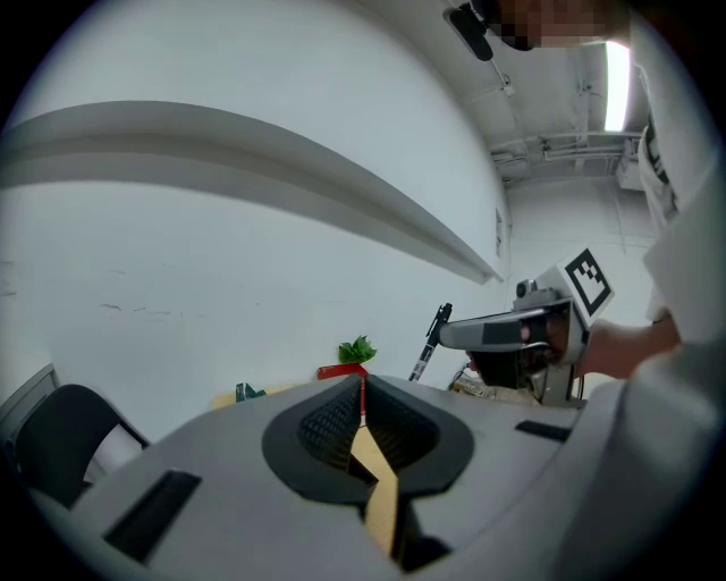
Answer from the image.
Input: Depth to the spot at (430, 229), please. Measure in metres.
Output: Approximately 0.893m.
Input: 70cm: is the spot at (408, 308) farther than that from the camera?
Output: yes
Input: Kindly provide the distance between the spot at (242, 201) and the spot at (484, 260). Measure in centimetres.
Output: Around 169.6cm, point to point.
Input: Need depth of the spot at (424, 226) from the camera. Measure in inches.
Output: The camera is 33.8in from the spot at (424, 226).
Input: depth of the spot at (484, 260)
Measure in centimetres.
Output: Looks like 131.7cm.
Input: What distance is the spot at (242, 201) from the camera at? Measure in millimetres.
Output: It's roughly 412mm from the lens.
